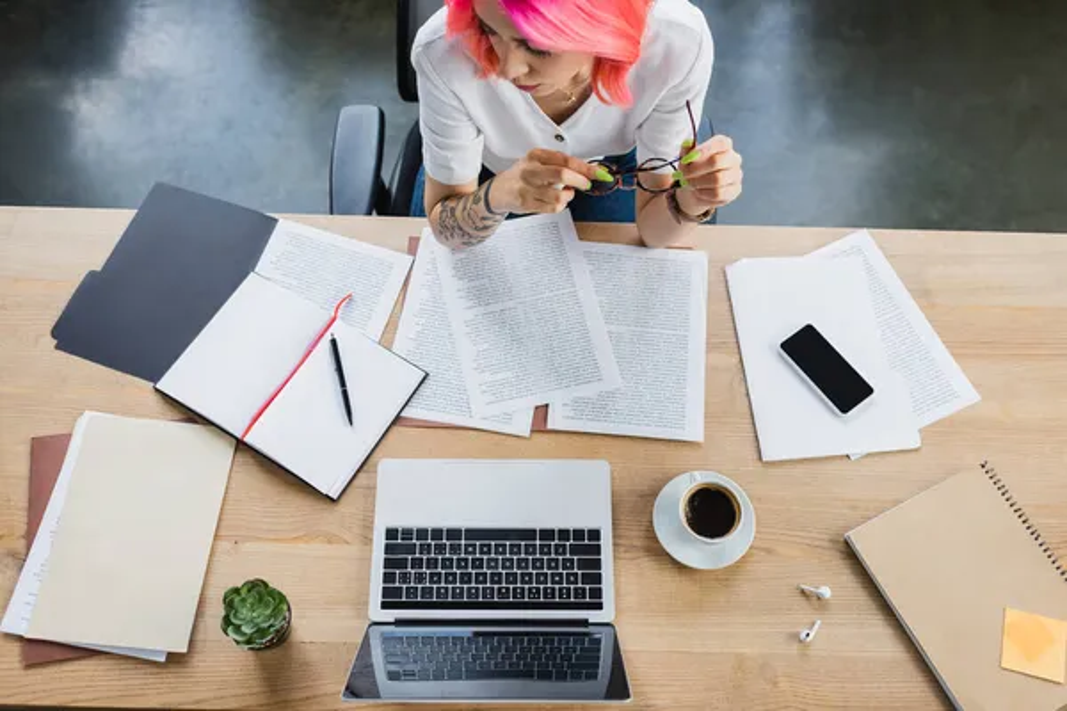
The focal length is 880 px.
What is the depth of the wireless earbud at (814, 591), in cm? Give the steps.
Edge pixels: (797, 590), (831, 592)
Physical size across the line of sight ≈ 4.0 cm
Apparent size = √((831 − 797)² + (592 − 590)²) = 34 px
Depth = focal length × physical size / apparent size = 880 × 4.0 / 34 = 103.5 cm
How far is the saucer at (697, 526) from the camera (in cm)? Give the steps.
Edge pixels: (651, 520), (756, 520)
Physical size across the line of sight ≈ 12.3 cm
Apparent size = 756 − 651 = 105 px
Depth = focal length × physical size / apparent size = 880 × 12.3 / 105 = 103.1 cm
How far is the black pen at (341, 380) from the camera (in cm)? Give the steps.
Edge pixels: (332, 333), (351, 426)
Physical size across the line of sight ≈ 12.2 cm
Apparent size = √((351 − 332)² + (426 − 333)²) = 95 px
Depth = focal length × physical size / apparent size = 880 × 12.2 / 95 = 113.0 cm
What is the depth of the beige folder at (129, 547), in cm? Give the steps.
Edge pixels: (157, 420), (106, 646)
Physical size across the line of sight ≈ 27.6 cm
Apparent size = √((157 − 106)² + (646 − 420)²) = 232 px
Depth = focal length × physical size / apparent size = 880 × 27.6 / 232 = 104.7 cm
